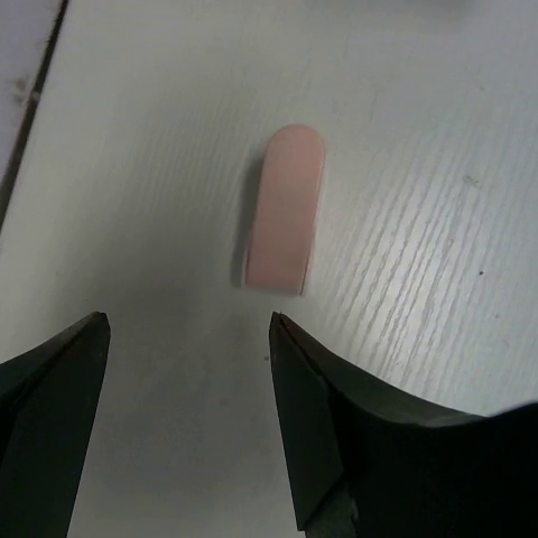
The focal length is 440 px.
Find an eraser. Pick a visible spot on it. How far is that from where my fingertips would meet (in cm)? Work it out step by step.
Where the fingertips would meet: pixel (187, 324), depth ≈ 14.9 cm
Eraser: pixel (285, 224), depth ≈ 16.3 cm
Ahead = object depth − fingertip depth = 16.3 − 14.9 = 1.4 cm
Right of the fingertips ≈ 3.6 cm
Down from the fingertips ≈ -3.5 cm
Straight-line distance = √(ahead² + right² + down²) = √(1.4² + 3.6² + (-3.5)²) = 5.2 cm
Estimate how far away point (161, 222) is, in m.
0.207
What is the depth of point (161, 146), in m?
0.206
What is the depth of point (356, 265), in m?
0.192
